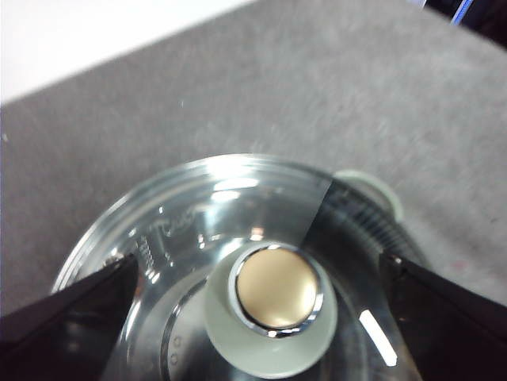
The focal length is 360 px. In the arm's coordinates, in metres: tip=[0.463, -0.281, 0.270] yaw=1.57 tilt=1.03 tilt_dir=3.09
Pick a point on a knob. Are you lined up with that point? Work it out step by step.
Knob: pixel (272, 305)
Going straight down, the gripper lands at: (251, 309)
Error right in the picture: about 0.010 m
Error up in the picture: about 0.001 m
Picture right, in the arm's axes = (cos(yaw), sin(yaw)) = (cos(1.57), sin(1.57)) = (0.001, 1.000)
Picture up, in the arm's axes = (-sin(yaw), cos(yaw)) = (-1.000, 0.001)
Move = error right * picture right + error up * picture up = 0.010 * (0.001, 1.000) + 0.001 * (-1.000, 0.001) = (-0.001, 0.010) m
New position = tip + move = (0.463, -0.281) + (-0.001, 0.010) = (0.462, -0.271) m
Length of the move = sqrt((-0.001)^2 + 0.010^2) = 0.010 m
Lined up (within 0.02 m)? 0.010 < 0.02, so yes
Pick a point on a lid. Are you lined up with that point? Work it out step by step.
Lid: pixel (197, 214)
Going straight down, the gripper lands at: (251, 309)
Error right in the picture: about -0.039 m
Error up in the picture: about 0.095 m
Picture right, in the arm's axes = (cos(yaw), sin(yaw)) = (cos(1.57), sin(1.57)) = (0.001, 1.000)
Picture up, in the arm's axes = (-sin(yaw), cos(yaw)) = (-1.000, 0.001)
Move = error right * picture right + error up * picture up = -0.039 * (0.001, 1.000) + 0.095 * (-1.000, 0.001) = (-0.095, -0.039) m
New position = tip + move = (0.463, -0.281) + (-0.095, -0.039) = (0.368, -0.320) m
Length of the move = sqrt((-0.095)^2 + (-0.039)^2) = 0.103 m
Lined up (within 0.02 m)? 0.103 >= 0.02, so no
